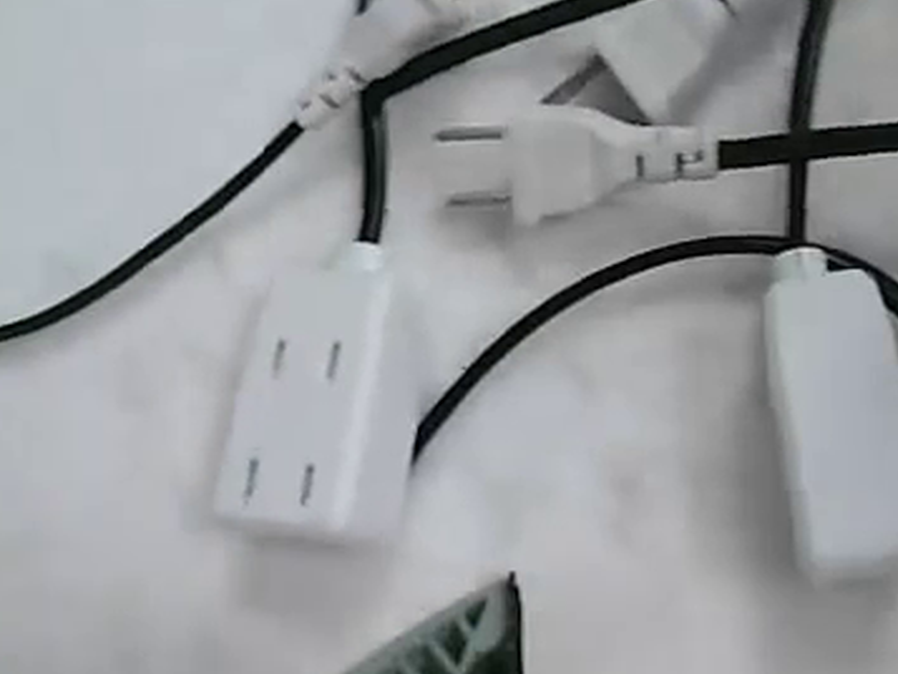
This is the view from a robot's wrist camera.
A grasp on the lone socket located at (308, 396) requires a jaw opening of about 3.1 centimeters.
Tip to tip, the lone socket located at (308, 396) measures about 4.9 centimeters.
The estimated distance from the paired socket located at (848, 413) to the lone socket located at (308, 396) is 8.7 centimeters.
